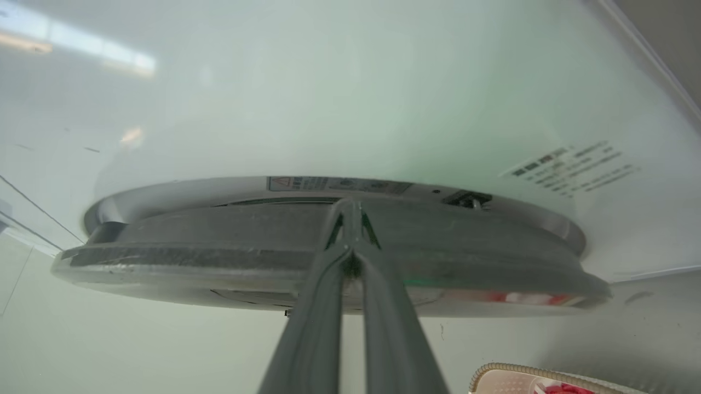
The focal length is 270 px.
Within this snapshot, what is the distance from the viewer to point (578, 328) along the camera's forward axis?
0.453 m

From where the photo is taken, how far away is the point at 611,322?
429 millimetres

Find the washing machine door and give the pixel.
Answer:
(219, 257)

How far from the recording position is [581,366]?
1.393ft

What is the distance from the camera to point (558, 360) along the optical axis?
45.6cm

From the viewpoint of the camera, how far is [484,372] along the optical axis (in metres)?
0.466

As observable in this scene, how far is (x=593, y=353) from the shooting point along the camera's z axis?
42.3cm

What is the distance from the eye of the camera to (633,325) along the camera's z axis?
40.6 cm

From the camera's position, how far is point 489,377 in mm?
481
